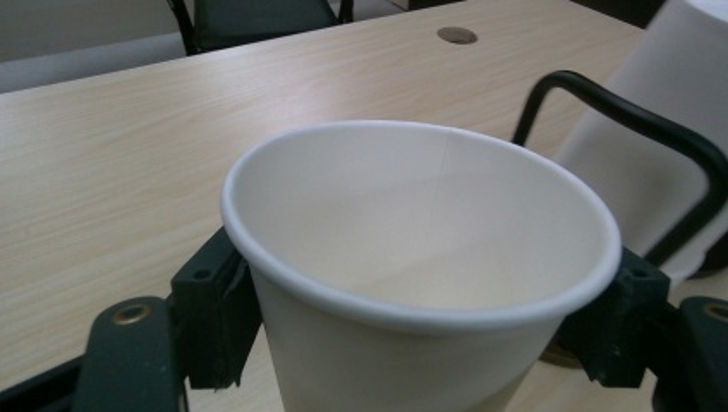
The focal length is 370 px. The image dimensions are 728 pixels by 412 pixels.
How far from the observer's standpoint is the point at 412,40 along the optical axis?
0.431 m

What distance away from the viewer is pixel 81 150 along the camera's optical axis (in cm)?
27.2

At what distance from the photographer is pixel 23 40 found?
3.563ft

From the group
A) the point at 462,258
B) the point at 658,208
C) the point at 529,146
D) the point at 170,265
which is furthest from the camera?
the point at 529,146

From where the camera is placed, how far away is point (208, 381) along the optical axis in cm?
7.1

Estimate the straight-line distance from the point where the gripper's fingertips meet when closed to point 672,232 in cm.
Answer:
8.9

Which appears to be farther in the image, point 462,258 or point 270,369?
point 270,369

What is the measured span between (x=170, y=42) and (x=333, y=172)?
4.464 feet

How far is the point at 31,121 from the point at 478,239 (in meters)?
0.357

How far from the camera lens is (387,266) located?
118 mm

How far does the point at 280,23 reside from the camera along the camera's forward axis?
98.0cm

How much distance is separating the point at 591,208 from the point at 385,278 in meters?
0.063

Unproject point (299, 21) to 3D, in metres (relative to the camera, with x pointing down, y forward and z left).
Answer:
(-0.499, 1.001, 0.175)

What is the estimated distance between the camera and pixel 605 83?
1.284 ft

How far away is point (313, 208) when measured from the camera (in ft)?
0.316

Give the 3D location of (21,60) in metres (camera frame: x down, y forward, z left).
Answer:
(-0.420, 1.071, 0.991)

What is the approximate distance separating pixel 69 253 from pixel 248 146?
131 millimetres

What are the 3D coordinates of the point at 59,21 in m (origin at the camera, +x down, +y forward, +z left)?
(-0.548, 1.097, 0.904)

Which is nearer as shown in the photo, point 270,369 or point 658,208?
point 658,208

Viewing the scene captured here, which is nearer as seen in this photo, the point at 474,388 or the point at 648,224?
the point at 474,388

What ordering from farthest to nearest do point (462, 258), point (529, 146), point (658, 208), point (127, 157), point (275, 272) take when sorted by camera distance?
point (529, 146)
point (127, 157)
point (658, 208)
point (462, 258)
point (275, 272)

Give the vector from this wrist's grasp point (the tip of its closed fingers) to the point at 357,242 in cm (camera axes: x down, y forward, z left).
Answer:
(0.3, -0.2, 1.1)

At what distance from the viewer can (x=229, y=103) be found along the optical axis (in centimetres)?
32.3

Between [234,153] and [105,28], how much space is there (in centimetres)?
124.3

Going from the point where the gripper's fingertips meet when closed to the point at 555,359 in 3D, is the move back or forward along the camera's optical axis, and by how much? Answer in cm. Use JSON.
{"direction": "forward", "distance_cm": 6.9}

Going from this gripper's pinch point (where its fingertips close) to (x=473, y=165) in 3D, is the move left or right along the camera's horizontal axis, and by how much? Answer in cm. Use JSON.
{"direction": "right", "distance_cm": 1.9}

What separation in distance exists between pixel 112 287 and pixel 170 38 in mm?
1274
